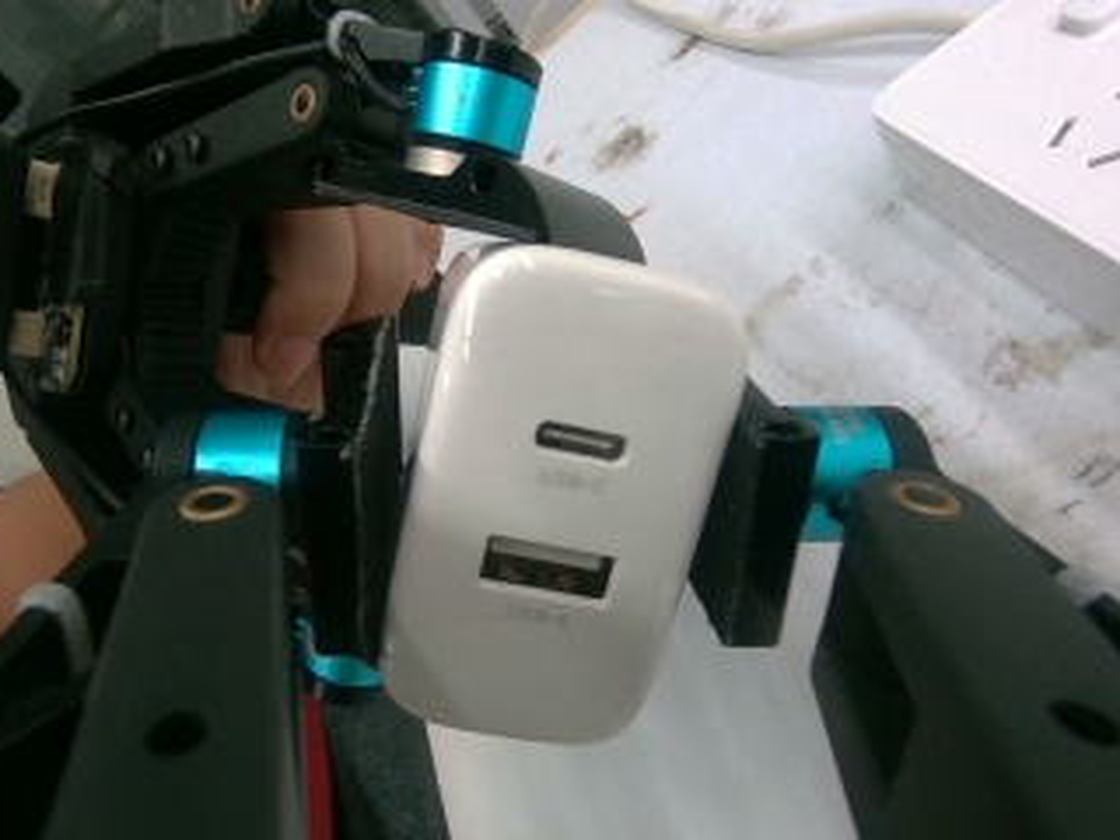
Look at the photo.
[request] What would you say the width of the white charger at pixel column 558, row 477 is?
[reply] Approx. 3.6 centimetres.
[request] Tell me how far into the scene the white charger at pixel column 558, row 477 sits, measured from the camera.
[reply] Approx. 9.1 centimetres.
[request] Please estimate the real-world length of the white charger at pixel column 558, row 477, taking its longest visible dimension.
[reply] Approx. 6.1 centimetres.
